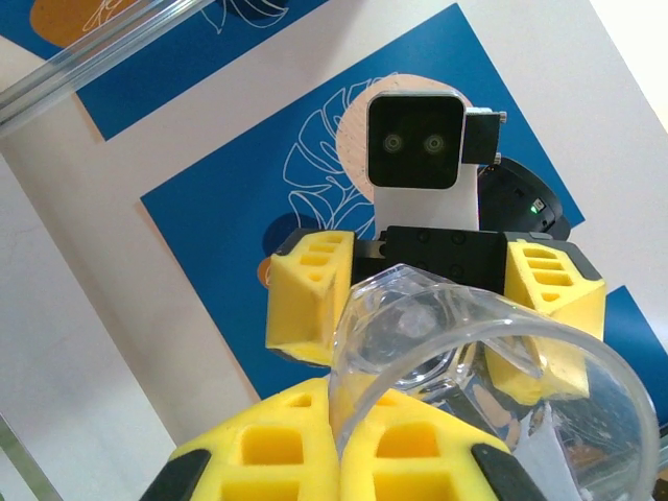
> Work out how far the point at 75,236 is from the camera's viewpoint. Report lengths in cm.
68.6 centimetres.
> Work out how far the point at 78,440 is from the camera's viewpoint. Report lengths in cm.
47.4 centimetres.
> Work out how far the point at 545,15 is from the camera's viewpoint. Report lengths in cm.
65.2 centimetres.
